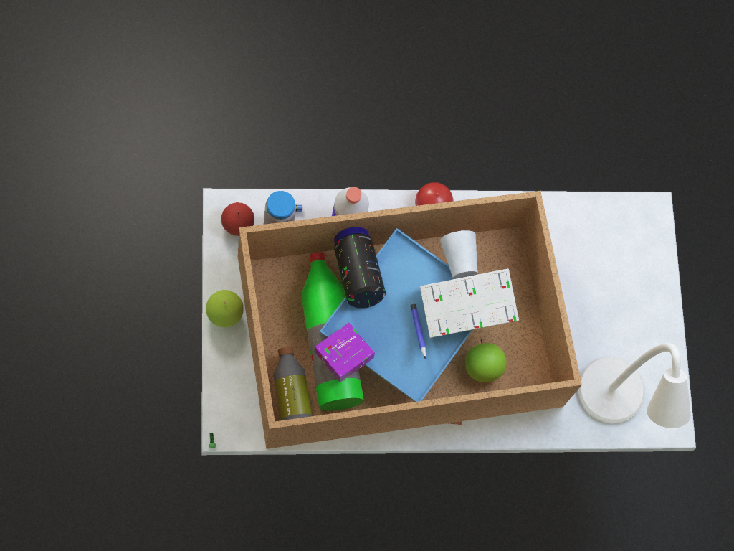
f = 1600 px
* **the box near x=469, y=303 / the marker near x=418, y=328 distance:** 0.11 meters.
* **measured depth of the box near x=469, y=303:** 3.05 meters.
* **nearest pick (the spot at pixel x=503, y=184, the jar near x=358, y=267):** The jar near x=358, y=267.
* **more distant of the spot at pixel x=593, y=361 / the spot at pixel x=527, y=455:** The spot at pixel x=527, y=455.
* **true distance the cup near x=461, y=253 to the jar near x=358, y=267:** 0.20 meters.
* **the marker near x=418, y=328 depth from viewpoint:** 3.09 meters.
